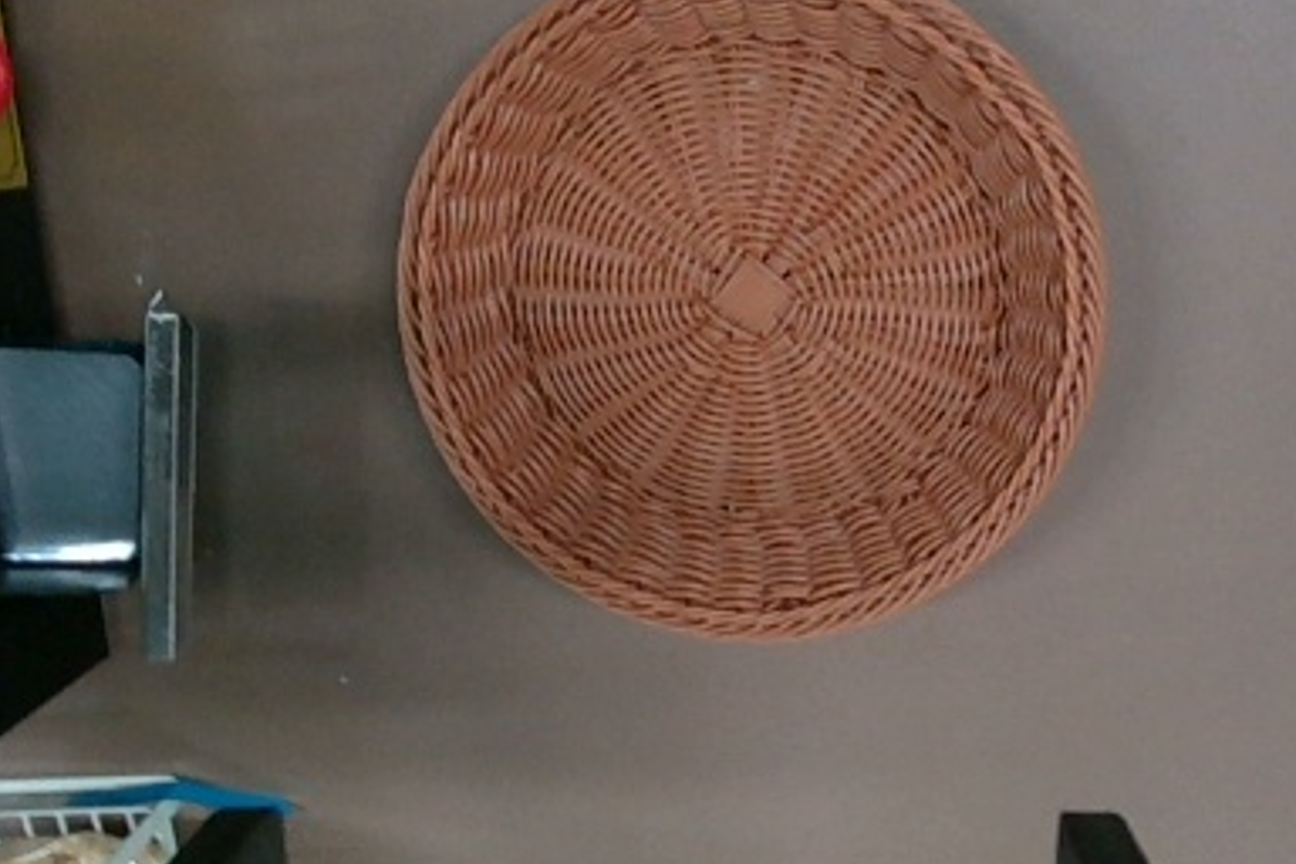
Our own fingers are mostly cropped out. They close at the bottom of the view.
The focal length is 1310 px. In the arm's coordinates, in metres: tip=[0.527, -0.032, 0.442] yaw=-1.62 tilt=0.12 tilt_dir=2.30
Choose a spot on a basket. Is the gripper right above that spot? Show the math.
Basket: at (750, 302)
Spot straight below the gripper: (828, 290)
Offset right in the image ≈ -0.035 m
Offset up in the image ≈ -0.006 m
Image right, in the arm's axes = (cos(yaw), sin(yaw)) = (cos(-1.62), sin(-1.62)) = (-0.049, -0.999)
Image up, in the arm's axes = (-sin(yaw), cos(yaw)) = (0.999, -0.049)
Move = offset right × image right + offset up × image up = -0.035 × (-0.049, -0.999) + (-0.006) × (0.999, -0.049) = (-0.004, 0.035) m
Target = tip + move = (0.527, -0.032) + (-0.004, 0.035) = (0.523, 0.003) m
Distance to move = √((-0.004)² + 0.035²) = 0.035 m
Lined up (within 0.02 m)? 0.035 ≥ 0.02, so no
